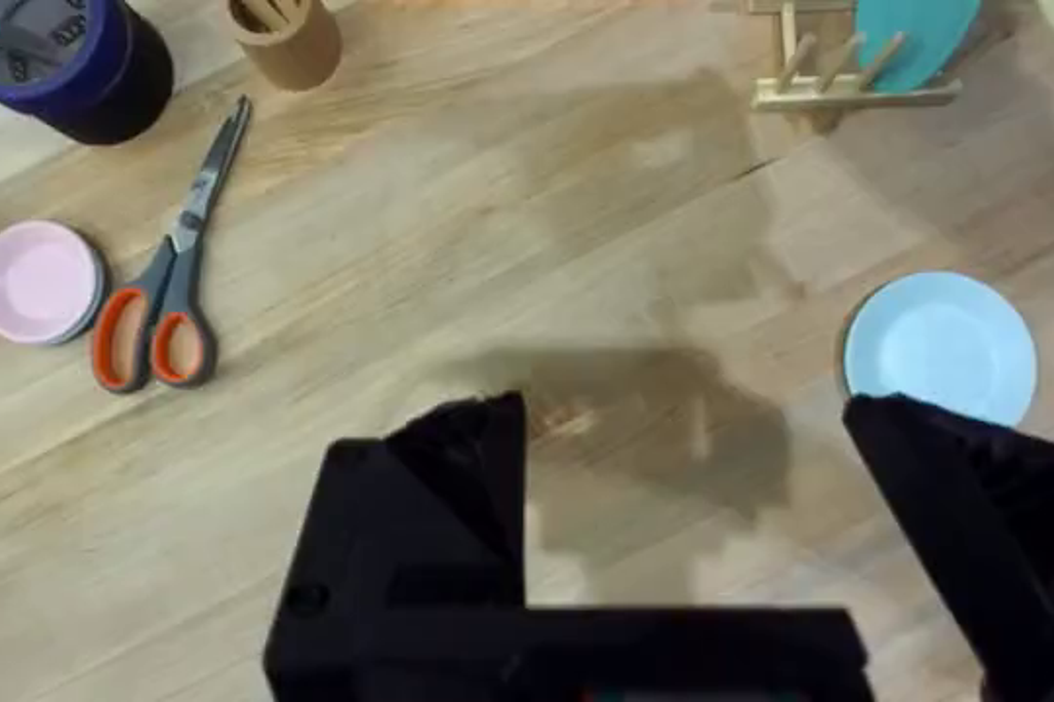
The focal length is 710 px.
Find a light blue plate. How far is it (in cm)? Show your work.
Pixel: (941, 342)
Edge pixels: (854, 322), (1035, 361)
Size in pixels = sqrt((1035 - 854)^2 + (361 - 322)^2) = 185 px
Physical size ≈ 11.0 cm
Depth = focal length * physical size / size in pixels = 710 * 11.0 / 185 = 42.2 cm
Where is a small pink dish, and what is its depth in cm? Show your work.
Pixel: (38, 266)
Edge pixels: (10, 337), (65, 227)
Size in pixels = sqrt((65 - 10)^2 + (337 - 227)^2) = 123 px
Physical size ≈ 7.8 cm
Depth = focal length * physical size / size in pixels = 710 * 7.8 / 123 = 45.0 cm
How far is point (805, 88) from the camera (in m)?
0.451
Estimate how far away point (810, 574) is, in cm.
43.4
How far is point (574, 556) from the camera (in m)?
0.441
